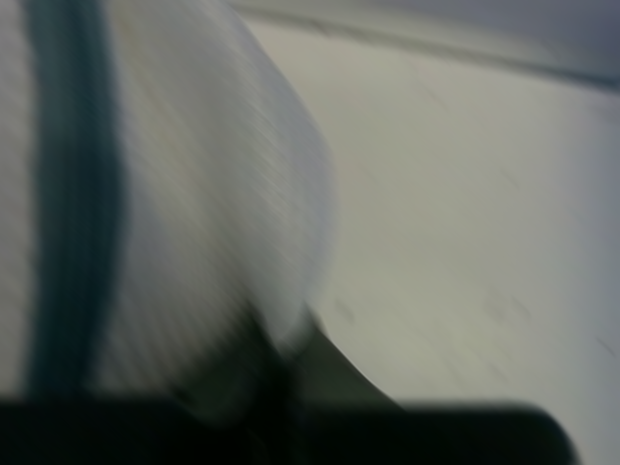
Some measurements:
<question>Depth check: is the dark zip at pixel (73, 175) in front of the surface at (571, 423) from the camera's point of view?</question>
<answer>yes</answer>
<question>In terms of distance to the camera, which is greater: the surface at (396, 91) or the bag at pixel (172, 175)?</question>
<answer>surface at (396, 91)</answer>
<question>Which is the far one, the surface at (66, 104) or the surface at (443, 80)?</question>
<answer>surface at (443, 80)</answer>
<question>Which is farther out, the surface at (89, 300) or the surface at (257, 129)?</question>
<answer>surface at (89, 300)</answer>
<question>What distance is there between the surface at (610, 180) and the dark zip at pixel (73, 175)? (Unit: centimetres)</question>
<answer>30.1</answer>
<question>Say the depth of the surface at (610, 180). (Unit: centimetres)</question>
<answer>28.1</answer>
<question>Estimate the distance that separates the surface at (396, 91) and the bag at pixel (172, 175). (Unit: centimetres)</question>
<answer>16.3</answer>
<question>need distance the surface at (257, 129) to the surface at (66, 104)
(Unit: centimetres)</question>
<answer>7.8</answer>
